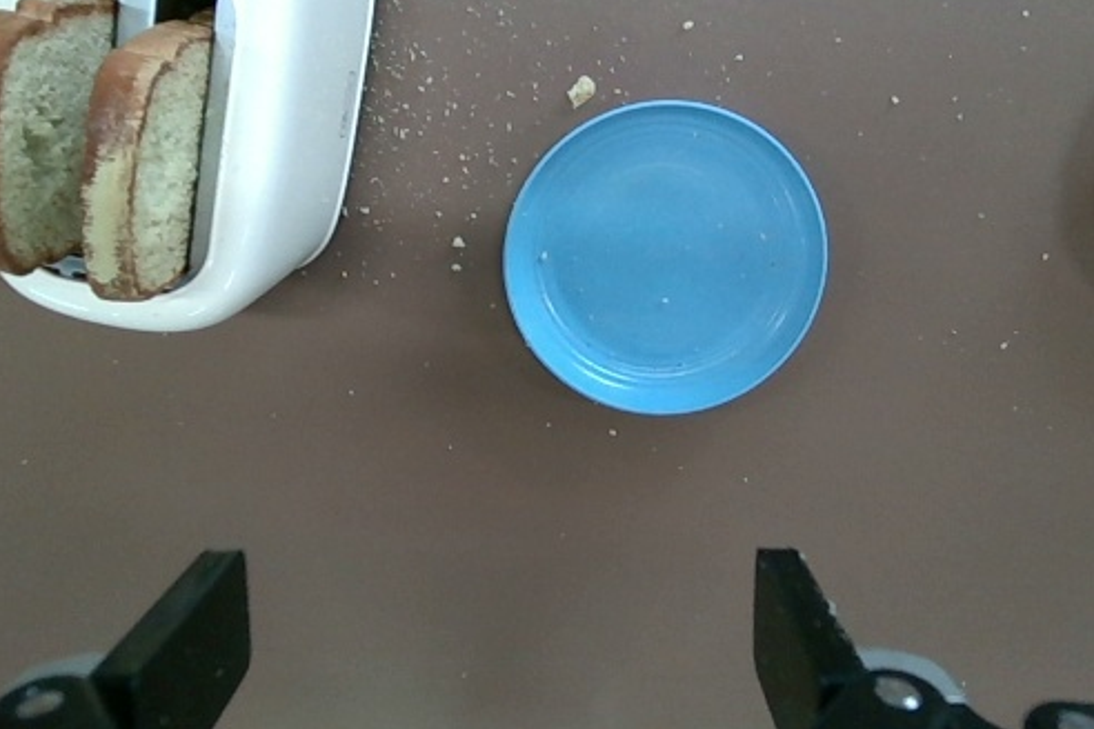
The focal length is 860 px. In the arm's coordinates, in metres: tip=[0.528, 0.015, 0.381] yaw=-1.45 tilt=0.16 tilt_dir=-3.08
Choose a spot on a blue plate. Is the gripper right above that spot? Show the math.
Blue plate: at (668, 234)
Going straight down, the gripper lands at: (546, 196)
Error right in the picture ~ 0.075 m
Error up in the picture ~ -0.027 m
Picture right, in the arm's axes = (cos(yaw), sin(yaw)) = (cos(-1.45), sin(-1.45)) = (0.121, -0.993)
Picture up, in the arm's axes = (-sin(yaw), cos(yaw)) = (0.993, 0.121)
Move = error right * picture right + error up * picture up = 0.075 * (0.121, -0.993) + (-0.027) * (0.993, 0.121) = (-0.018, -0.078) m
Target = tip + move = (0.528, 0.015) + (-0.018, -0.078) = (0.510, -0.063) m
Length of the move = sqrt((-0.018)**2 + (-0.078)**2) = 0.080 m
Lined up (within 0.02 m)? 0.080 >= 0.02, so no
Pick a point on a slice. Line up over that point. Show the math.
Slice: at (21, 83)
Going straight down, the gripper lands at: (546, 196)
Error right in the picture ~ -0.187 m
Error up in the picture ~ 0.084 m
Picture right, in the arm's axes = (cos(yaw), sin(yaw)) = (cos(-1.45), sin(-1.45)) = (0.121, -0.993)
Picture up, in the arm's axes = (-sin(yaw), cos(yaw)) = (0.993, 0.121)
Move = error right * picture right + error up * picture up = -0.187 * (0.121, -0.993) + 0.084 * (0.993, 0.121) = (0.061, 0.196) m
Target = tip + move = (0.528, 0.015) + (0.061, 0.196) = (0.589, 0.211) m
Length of the move = sqrt(0.061**2 + 0.196**2) = 0.205 m
Already lined up (within 0.02 m)? 0.205 >= 0.02, so no
